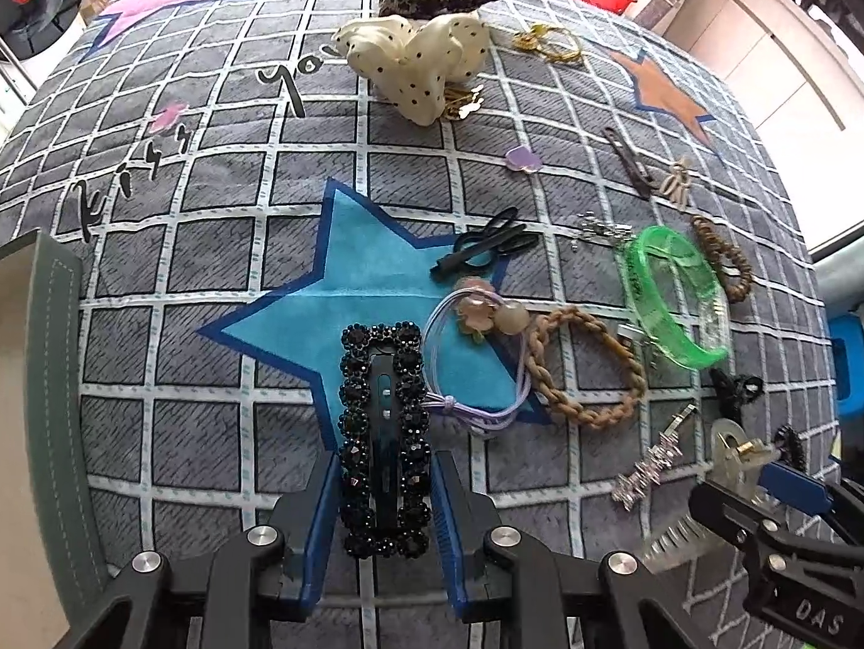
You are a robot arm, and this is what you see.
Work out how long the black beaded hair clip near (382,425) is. The physical length of the black beaded hair clip near (382,425) comes to roughly 7.6 centimetres.
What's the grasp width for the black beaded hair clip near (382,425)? Edge to edge, the black beaded hair clip near (382,425) spans 2.5 centimetres.
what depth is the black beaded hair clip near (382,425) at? The distance between the camera and the black beaded hair clip near (382,425) comes out to 12.1 centimetres.
